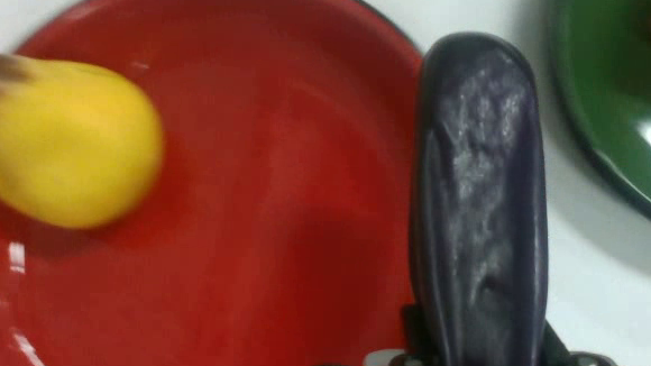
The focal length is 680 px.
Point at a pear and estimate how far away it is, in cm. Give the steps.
Location: (69, 143)
Endpoints: (81, 63), (81, 228)
Apparent size = 228 - 63 = 165 px
True size: about 7.0 cm
Depth = focal length * true size / apparent size = 680 * 7.0 / 165 = 28.8 cm
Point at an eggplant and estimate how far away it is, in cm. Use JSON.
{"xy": [482, 234], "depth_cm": 15.3}
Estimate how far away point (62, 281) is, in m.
0.321
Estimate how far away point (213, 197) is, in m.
0.323
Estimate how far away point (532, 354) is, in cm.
15.0
